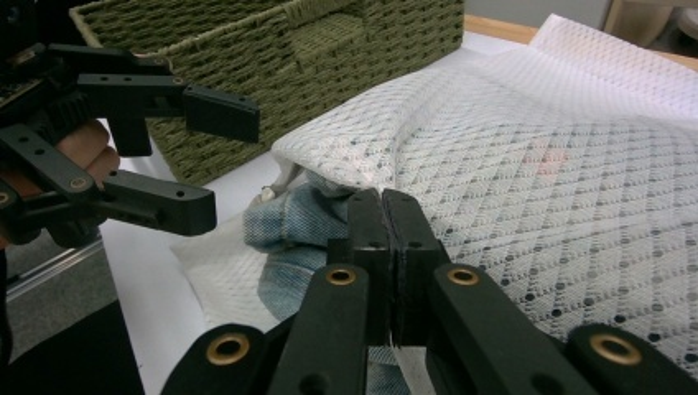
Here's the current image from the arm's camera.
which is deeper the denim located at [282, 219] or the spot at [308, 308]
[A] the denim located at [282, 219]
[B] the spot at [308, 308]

A

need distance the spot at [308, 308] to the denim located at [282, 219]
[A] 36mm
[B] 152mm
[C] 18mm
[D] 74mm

D

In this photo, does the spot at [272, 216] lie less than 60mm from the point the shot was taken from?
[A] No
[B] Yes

A

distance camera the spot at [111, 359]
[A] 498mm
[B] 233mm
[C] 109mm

B

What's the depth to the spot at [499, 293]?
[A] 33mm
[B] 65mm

B

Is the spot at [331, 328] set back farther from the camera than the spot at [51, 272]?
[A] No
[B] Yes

A

